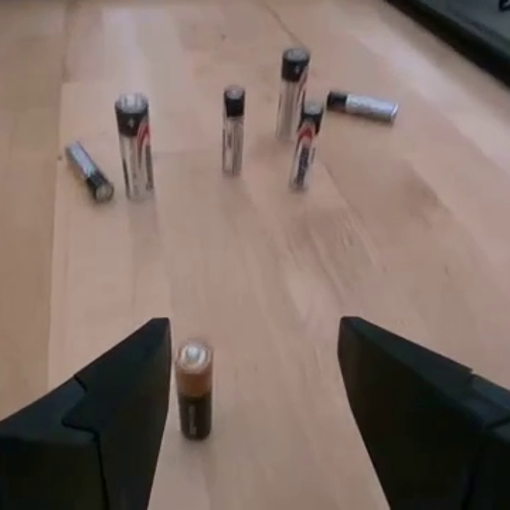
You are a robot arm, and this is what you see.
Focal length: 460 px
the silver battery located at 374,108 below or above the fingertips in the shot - Above
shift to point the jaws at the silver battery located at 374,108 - Right: 0.088 m, up: 0.041 m
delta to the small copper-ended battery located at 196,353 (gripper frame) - Left: 0.015 m, down: 0.008 m, forward: 0.003 m
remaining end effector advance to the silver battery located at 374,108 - 0.195 m
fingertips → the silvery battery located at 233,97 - 0.137 m
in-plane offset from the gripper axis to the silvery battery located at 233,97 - Left: 0.001 m, up: 0.050 m
